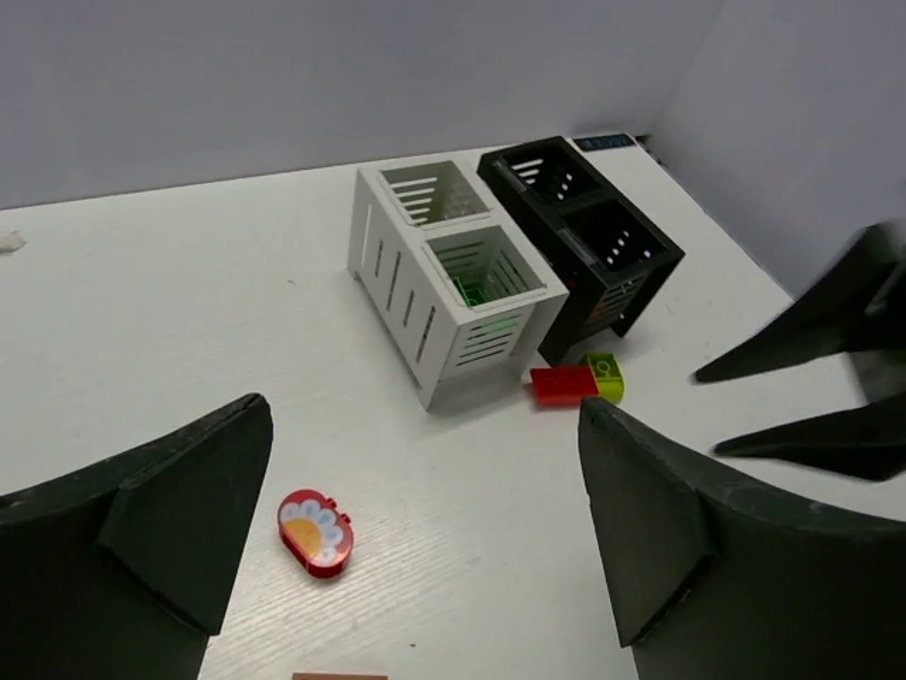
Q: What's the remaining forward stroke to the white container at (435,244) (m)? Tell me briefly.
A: Approx. 0.275 metres.
